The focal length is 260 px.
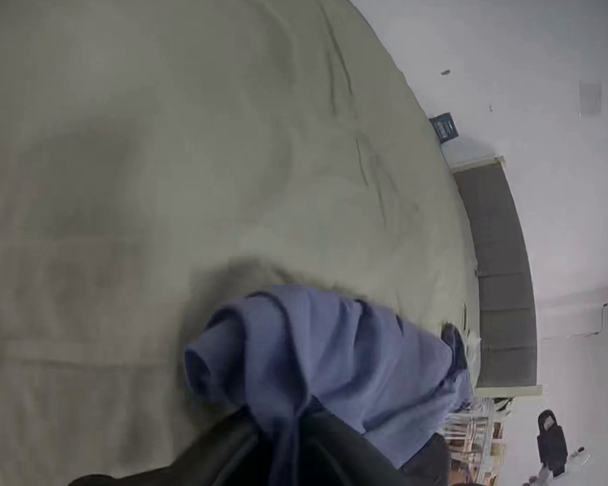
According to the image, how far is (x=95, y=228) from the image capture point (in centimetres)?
6.3

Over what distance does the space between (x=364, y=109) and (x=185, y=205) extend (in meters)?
0.253

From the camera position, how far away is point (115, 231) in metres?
0.069

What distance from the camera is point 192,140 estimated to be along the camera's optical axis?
9.7 centimetres

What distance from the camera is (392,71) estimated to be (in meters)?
0.640

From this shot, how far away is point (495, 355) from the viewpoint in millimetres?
831

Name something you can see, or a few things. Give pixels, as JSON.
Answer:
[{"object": "shirt", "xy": [346, 361]}]

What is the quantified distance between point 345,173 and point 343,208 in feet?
0.111

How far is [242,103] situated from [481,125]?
1.451 m

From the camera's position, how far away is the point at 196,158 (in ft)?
0.320

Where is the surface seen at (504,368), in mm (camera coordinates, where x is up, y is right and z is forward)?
(-473, 848, 785)

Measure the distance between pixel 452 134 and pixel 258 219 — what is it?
1.444 metres

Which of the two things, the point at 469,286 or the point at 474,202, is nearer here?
the point at 469,286

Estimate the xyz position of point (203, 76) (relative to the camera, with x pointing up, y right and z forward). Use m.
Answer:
(0.083, -0.046, 0.105)

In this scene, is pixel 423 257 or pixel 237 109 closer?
pixel 237 109

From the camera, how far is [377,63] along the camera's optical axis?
46.1cm

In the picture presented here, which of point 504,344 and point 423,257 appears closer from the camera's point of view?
point 423,257

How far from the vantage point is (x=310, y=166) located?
0.164 metres
